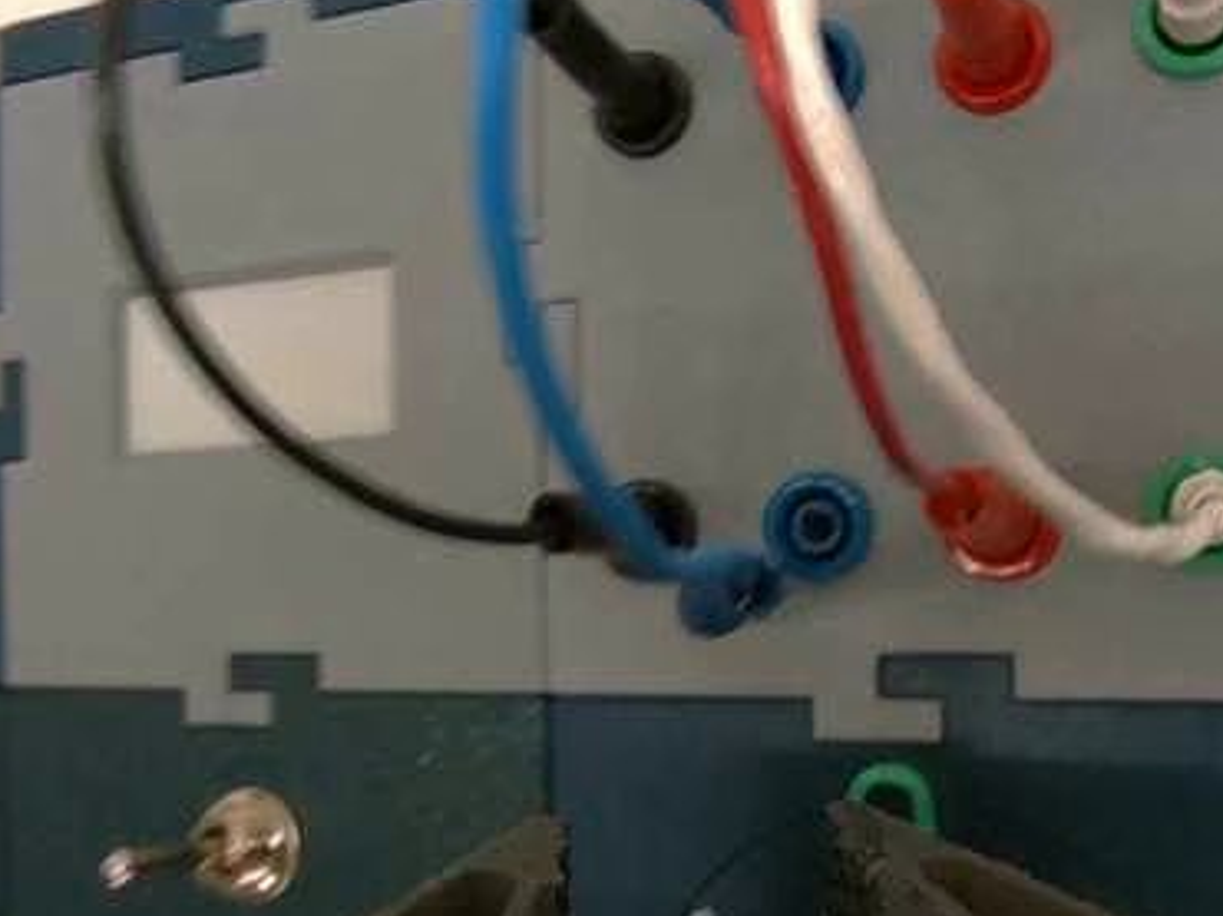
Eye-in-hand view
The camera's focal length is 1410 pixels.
(1) From the camera's view, does the near-row blue socket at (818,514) sit to the right or to the left of the red plug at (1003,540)?
Solution: left
(2) Would the gripper, opening to 30 mm, be wide enough for the near-row blue socket? Yes or no?
Solution: Yes
